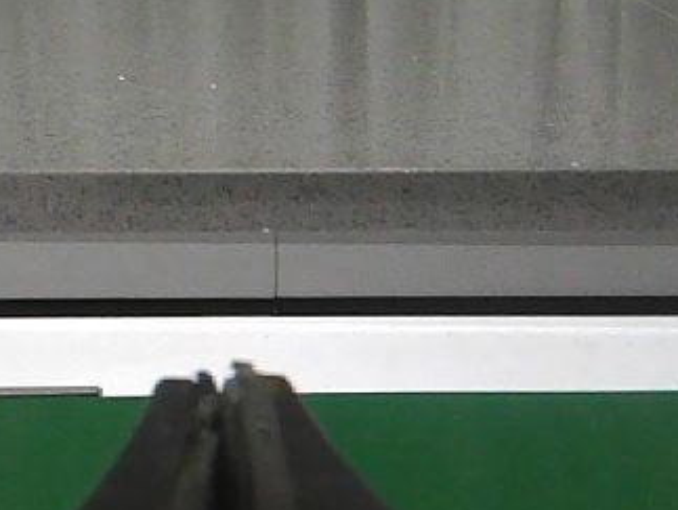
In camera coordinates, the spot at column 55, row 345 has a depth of 23.4 inches.
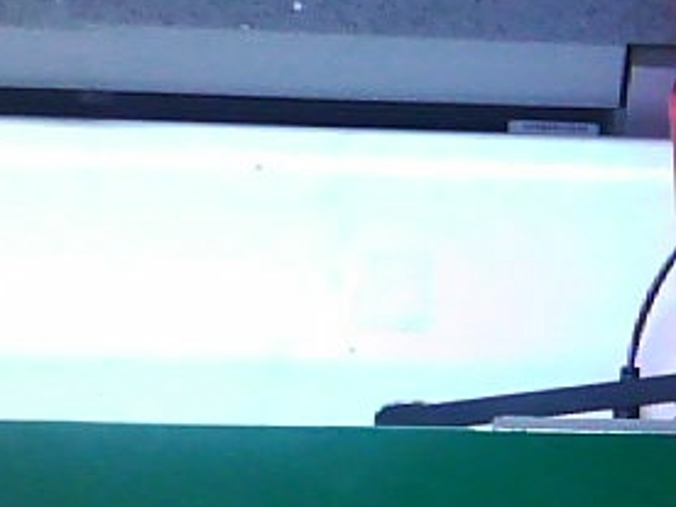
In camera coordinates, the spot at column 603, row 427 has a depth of 13.2 inches.
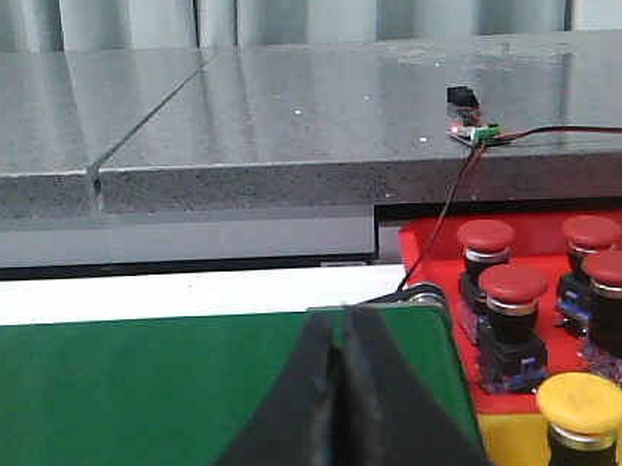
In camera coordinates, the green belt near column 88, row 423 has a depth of 13.2 inches.
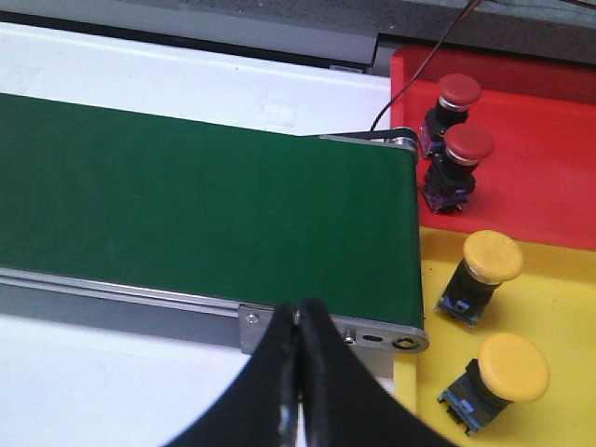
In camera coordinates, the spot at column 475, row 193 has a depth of 16.7 inches.
